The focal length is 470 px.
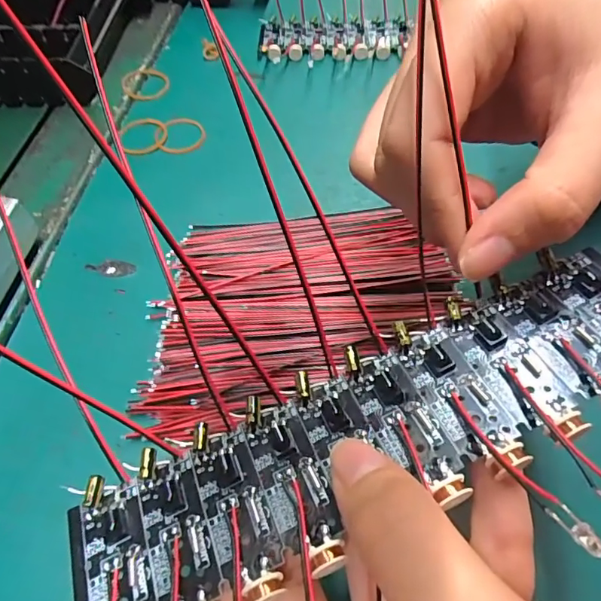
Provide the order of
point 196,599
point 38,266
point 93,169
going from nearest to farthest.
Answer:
point 196,599
point 38,266
point 93,169

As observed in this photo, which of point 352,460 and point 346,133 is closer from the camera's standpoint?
point 352,460

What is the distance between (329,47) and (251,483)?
0.33m

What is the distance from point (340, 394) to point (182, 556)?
56 mm

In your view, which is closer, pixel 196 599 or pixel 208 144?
pixel 196 599

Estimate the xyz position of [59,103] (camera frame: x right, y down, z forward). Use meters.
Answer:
(-0.163, -0.134, 0.322)

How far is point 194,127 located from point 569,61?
239 mm

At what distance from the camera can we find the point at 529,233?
0.391 ft

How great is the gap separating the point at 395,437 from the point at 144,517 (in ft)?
0.22

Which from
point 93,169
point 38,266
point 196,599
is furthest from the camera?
point 93,169

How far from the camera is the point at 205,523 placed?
11.8cm

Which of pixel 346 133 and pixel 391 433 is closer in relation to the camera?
pixel 391 433

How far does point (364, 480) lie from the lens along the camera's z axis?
103 millimetres

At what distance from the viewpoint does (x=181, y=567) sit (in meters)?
0.11

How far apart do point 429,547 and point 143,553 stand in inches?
2.83

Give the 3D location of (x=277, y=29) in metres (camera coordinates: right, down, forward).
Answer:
(-0.017, -0.206, 0.360)

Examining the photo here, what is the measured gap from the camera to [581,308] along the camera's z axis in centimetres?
12.9

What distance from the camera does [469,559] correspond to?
0.270 feet

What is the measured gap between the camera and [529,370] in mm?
122

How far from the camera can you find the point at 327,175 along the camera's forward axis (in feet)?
0.94

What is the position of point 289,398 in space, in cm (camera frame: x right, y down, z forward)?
(-0.3, 2.7, 13.4)

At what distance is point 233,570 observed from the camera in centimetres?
11.0

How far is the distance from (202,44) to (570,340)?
0.34m
